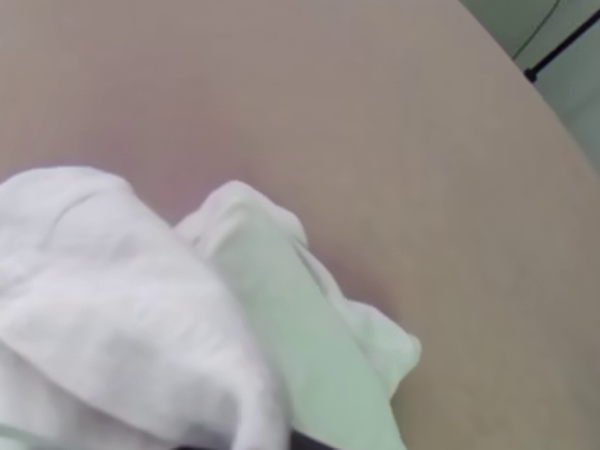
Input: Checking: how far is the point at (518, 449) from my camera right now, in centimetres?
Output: 33.9 centimetres
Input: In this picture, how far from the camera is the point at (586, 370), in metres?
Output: 0.409 metres
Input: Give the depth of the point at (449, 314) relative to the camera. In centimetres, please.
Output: 36.0 centimetres
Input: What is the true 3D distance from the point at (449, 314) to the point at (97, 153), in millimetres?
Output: 238 millimetres
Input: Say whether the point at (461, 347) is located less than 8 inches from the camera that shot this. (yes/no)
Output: No
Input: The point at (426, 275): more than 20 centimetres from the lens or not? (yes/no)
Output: Yes
